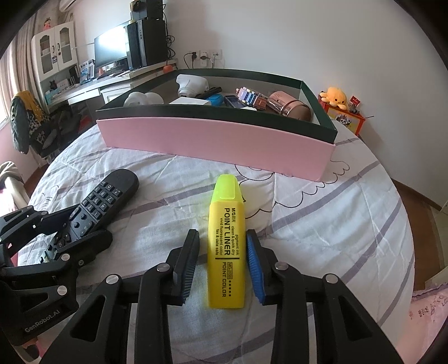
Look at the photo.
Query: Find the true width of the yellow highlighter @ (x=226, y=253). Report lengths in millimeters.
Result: Roughly 24 mm.
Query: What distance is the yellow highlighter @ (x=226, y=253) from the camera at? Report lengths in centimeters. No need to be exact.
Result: I'd say 10 cm.
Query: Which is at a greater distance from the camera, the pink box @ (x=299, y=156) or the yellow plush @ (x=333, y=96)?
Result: The yellow plush is the farther one.
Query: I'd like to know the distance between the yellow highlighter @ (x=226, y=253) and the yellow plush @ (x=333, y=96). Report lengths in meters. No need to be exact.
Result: Just about 1.13 m.
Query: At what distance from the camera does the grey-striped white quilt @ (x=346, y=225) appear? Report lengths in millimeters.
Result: Roughly 116 mm from the viewpoint.
